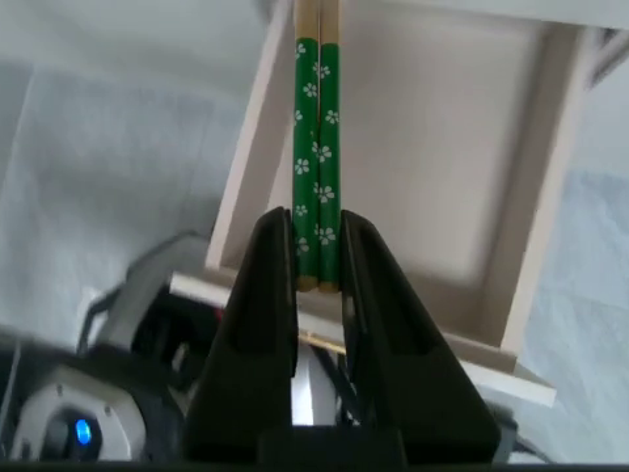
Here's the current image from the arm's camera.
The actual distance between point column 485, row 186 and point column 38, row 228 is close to 1131 millimeters.
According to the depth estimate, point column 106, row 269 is 1098 millimeters from the camera.
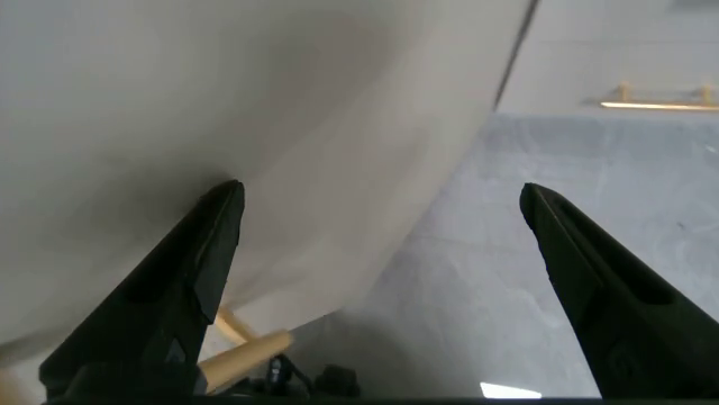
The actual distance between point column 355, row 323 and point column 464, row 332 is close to 215 millimeters.
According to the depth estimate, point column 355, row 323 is 754 millimeters from the camera.
